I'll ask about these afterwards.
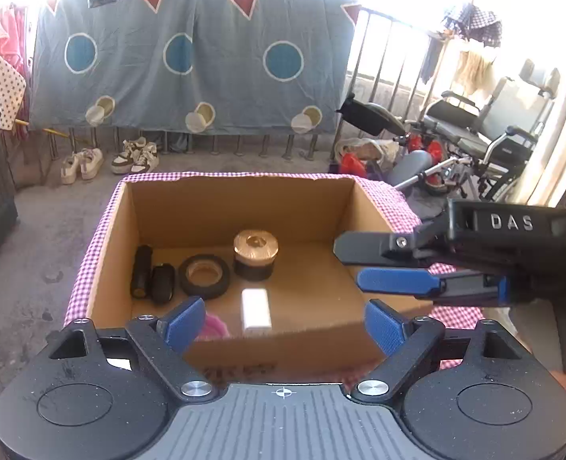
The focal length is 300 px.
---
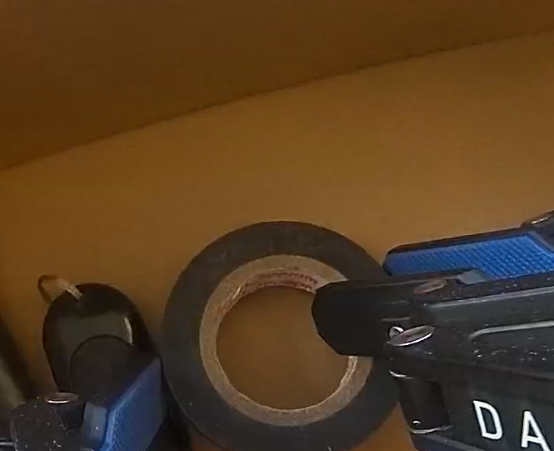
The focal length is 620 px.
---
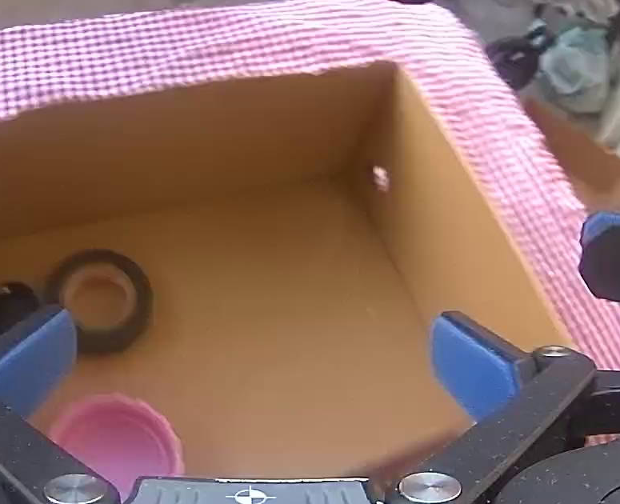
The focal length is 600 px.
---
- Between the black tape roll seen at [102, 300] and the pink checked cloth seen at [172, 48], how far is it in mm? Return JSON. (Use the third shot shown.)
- {"estimate_mm": 239}
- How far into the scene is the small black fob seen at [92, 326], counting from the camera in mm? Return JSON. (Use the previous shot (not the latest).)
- {"estimate_mm": 155}
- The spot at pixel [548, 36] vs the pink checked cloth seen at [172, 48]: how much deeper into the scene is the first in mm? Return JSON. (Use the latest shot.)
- {"estimate_mm": 661}
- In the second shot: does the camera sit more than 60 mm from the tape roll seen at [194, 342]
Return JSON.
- {"estimate": true}
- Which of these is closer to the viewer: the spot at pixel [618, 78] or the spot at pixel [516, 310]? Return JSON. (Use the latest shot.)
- {"estimate": "spot at pixel [516, 310]"}
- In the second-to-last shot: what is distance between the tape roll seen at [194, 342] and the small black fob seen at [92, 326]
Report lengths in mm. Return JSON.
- {"estimate_mm": 31}
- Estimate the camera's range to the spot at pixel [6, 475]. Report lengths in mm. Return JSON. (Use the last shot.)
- {"estimate_mm": 63}
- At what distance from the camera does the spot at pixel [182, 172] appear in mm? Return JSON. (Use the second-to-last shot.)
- {"estimate_mm": 178}
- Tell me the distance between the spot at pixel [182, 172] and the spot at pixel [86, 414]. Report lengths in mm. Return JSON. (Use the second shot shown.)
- {"estimate_mm": 89}
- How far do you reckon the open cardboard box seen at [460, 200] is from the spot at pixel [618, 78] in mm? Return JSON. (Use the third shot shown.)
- {"estimate_mm": 1160}
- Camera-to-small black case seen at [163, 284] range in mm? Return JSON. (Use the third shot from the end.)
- {"estimate_mm": 322}
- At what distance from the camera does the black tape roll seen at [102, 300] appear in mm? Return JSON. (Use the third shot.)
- {"estimate_mm": 332}
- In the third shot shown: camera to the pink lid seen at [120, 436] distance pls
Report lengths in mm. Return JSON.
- {"estimate_mm": 296}
